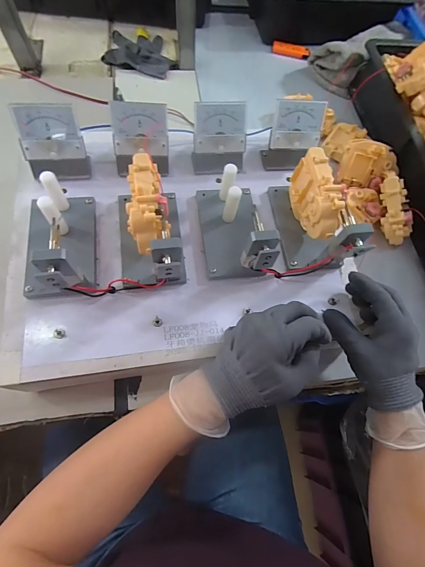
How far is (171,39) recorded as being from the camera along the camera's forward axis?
0.641 meters

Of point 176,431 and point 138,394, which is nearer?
point 176,431

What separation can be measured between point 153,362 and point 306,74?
642 millimetres

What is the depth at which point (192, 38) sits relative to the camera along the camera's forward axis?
0.549m

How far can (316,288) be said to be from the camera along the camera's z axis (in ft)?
1.181

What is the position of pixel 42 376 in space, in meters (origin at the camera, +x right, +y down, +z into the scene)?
(-0.162, 0.088, 0.292)

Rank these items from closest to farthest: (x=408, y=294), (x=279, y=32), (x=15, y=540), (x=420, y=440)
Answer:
1. (x=15, y=540)
2. (x=420, y=440)
3. (x=408, y=294)
4. (x=279, y=32)

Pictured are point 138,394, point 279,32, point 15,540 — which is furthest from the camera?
point 279,32

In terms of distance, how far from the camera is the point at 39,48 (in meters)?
0.605

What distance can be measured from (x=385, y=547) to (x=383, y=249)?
0.369 m

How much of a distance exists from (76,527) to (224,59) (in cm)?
77.2

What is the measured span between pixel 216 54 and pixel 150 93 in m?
0.192

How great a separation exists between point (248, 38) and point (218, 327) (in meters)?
0.685

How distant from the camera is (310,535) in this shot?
96.9 centimetres

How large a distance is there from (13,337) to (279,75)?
661 mm

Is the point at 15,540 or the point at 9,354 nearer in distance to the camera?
the point at 15,540

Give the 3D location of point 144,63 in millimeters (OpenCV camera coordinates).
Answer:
(-130, -418, 583)

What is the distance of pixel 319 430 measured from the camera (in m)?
0.888

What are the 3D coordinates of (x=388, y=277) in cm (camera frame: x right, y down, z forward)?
(26.3, -0.9, 45.7)

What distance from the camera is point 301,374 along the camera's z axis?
10.78 inches

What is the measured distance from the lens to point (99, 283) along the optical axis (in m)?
0.332

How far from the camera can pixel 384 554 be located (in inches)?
11.72

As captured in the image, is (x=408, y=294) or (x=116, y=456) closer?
(x=116, y=456)
